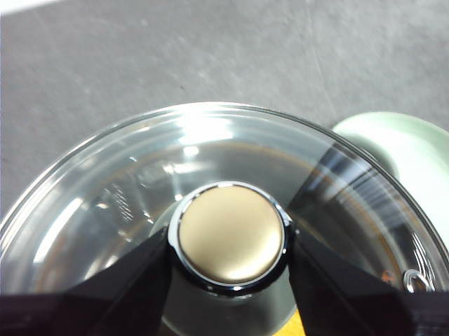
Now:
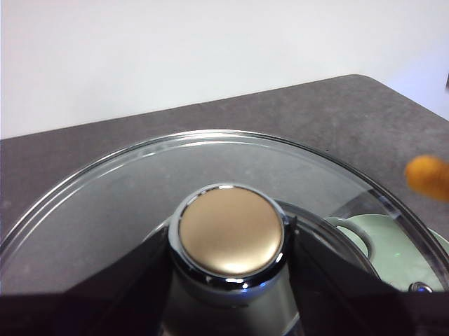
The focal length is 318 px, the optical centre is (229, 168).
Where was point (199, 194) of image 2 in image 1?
moved
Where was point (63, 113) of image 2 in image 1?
out of view
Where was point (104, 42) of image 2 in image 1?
out of view
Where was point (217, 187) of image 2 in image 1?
moved
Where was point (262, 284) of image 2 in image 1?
moved
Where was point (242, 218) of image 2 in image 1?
moved
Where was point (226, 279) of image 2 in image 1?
moved
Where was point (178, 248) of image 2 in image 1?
moved
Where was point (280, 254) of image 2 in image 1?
moved
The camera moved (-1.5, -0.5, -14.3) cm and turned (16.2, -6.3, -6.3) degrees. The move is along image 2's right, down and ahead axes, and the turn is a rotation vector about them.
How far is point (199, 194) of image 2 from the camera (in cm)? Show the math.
In image 1: it moved, so can't triangulate
Depth ≈ 11.8 cm
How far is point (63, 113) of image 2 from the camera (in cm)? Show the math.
In image 1: out of view, so can't triangulate
Depth ≈ 67.4 cm
